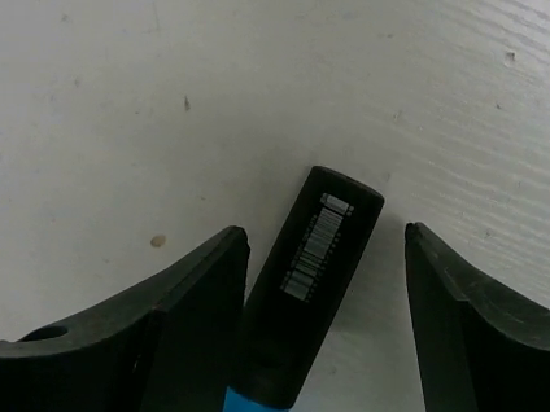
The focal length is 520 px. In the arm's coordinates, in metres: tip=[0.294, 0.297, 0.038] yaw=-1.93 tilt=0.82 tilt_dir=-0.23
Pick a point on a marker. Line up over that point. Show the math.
Marker: at (308, 270)
Spot straight below the gripper: (327, 234)
Gap right in the image ≈ -0.006 m
Gap up in the image ≈ -0.011 m
Image right, in the arm's axes = (cos(yaw), sin(yaw)) = (cos(-1.93), sin(-1.93)) = (-0.352, -0.936)
Image up, in the arm's axes = (-sin(yaw), cos(yaw)) = (0.936, -0.352)
Move = gap right × image right + gap up × image up = -0.006 × (-0.352, -0.936) + (-0.011) × (0.936, -0.352) = (-0.008, 0.009) m
New position = tip + move = (0.294, 0.297) + (-0.008, 0.009) = (0.286, 0.306) m
Distance to move = √((-0.008)² + 0.009²) = 0.012 m
Lined up to begin with (within 0.02 m)? 0.012 < 0.02, so yes
